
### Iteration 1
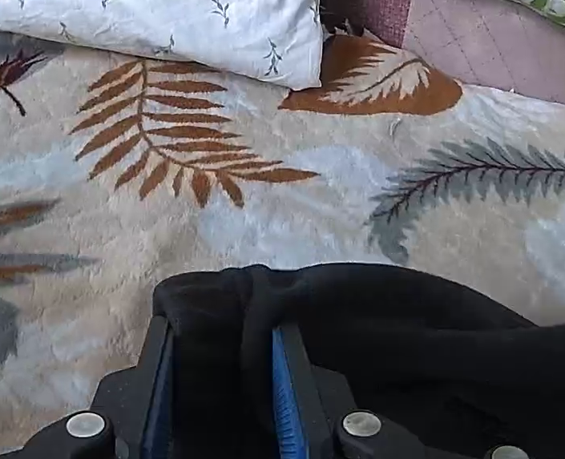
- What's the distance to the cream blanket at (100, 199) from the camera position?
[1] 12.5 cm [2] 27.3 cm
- [2] 27.3 cm
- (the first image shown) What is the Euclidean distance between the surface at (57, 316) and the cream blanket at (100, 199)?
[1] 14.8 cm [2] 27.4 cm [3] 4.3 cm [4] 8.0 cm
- [4] 8.0 cm
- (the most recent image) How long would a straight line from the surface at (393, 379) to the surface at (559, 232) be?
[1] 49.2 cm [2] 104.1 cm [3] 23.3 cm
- [3] 23.3 cm

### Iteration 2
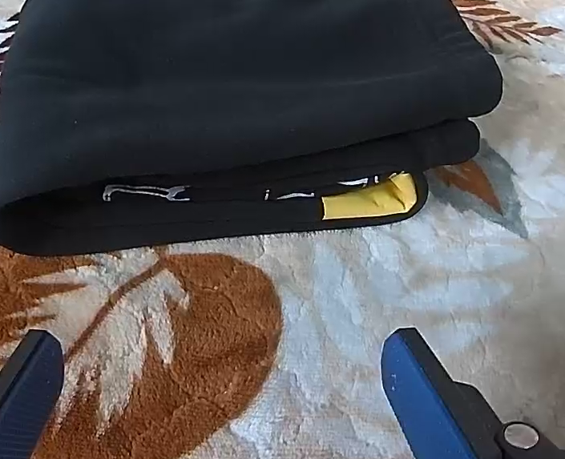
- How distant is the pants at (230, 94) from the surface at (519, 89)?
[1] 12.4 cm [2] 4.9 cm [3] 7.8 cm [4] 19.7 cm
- [4] 19.7 cm
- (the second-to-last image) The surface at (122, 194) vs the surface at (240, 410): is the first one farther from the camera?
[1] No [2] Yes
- [2] Yes
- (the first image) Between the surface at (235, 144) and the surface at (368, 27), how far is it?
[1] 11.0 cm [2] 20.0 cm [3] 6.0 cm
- [2] 20.0 cm
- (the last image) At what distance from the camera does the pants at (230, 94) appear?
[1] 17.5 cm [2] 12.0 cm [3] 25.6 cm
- [1] 17.5 cm
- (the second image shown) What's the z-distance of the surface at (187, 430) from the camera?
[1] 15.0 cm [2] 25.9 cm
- [1] 15.0 cm
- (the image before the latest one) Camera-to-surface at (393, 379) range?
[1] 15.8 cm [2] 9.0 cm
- [1] 15.8 cm
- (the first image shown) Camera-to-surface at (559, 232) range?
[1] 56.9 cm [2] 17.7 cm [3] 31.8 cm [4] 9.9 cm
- [3] 31.8 cm
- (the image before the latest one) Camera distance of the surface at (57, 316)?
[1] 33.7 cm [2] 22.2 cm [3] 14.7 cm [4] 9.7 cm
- [2] 22.2 cm
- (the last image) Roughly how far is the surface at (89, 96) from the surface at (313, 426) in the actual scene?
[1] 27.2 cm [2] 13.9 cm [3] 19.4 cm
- [2] 13.9 cm
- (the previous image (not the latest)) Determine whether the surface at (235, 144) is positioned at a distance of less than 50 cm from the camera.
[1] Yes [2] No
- [1] Yes
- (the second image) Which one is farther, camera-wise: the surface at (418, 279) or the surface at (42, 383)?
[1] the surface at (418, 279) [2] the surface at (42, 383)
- [1] the surface at (418, 279)
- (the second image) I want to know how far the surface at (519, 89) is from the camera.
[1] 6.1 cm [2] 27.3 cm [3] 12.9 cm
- [2] 27.3 cm
